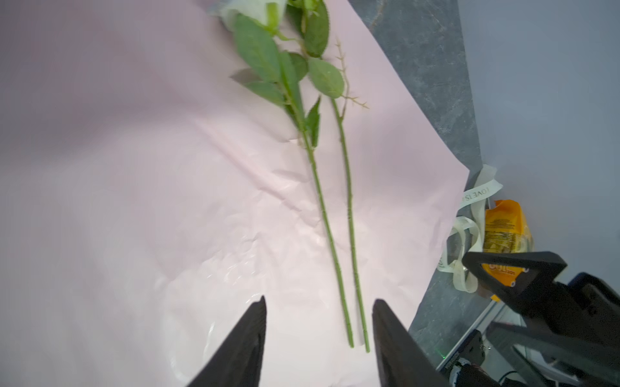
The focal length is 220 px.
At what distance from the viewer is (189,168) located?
21.0 cm

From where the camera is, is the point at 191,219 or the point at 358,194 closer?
the point at 191,219

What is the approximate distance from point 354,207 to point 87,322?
285 mm

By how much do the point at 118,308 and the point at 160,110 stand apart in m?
0.166

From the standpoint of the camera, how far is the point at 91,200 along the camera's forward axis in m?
0.178

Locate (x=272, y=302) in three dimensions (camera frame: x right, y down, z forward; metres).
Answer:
(-0.047, 0.120, 0.250)

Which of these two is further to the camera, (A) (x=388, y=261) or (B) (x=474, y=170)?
(B) (x=474, y=170)

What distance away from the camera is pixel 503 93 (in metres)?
0.430

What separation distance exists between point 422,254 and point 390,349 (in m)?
0.343

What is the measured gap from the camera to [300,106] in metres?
0.251

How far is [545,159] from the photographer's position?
0.421 m

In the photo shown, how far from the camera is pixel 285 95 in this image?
0.239 m

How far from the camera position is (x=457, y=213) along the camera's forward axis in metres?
0.392

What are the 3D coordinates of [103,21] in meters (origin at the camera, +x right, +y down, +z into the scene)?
(-0.176, -0.133, 0.183)

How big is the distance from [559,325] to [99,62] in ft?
1.470

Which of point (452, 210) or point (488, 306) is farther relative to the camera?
point (488, 306)

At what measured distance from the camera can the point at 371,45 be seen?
322mm
